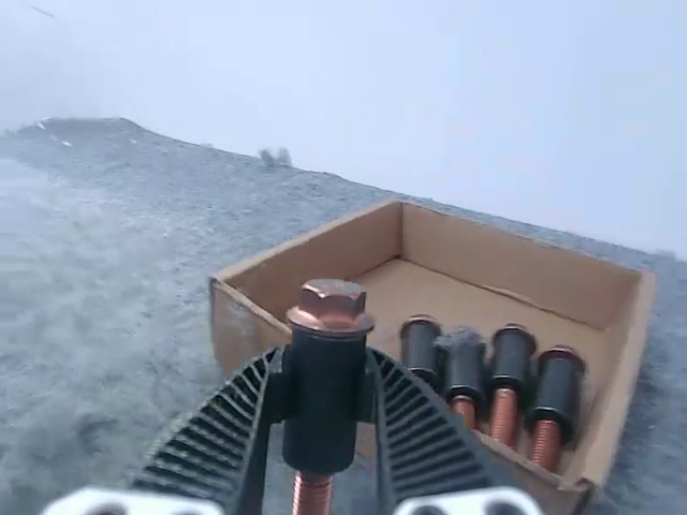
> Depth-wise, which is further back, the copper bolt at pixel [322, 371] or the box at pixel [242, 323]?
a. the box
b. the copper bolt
a. the box
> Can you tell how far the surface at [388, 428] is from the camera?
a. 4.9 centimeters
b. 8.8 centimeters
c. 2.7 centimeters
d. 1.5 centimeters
b. 8.8 centimeters
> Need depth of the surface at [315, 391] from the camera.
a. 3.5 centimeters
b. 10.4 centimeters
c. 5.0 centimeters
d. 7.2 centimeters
b. 10.4 centimeters
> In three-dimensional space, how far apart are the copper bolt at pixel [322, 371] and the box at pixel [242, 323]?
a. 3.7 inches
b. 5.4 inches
a. 3.7 inches
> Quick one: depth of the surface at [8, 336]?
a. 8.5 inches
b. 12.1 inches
a. 8.5 inches
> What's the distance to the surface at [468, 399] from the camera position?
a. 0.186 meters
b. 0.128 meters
a. 0.186 meters
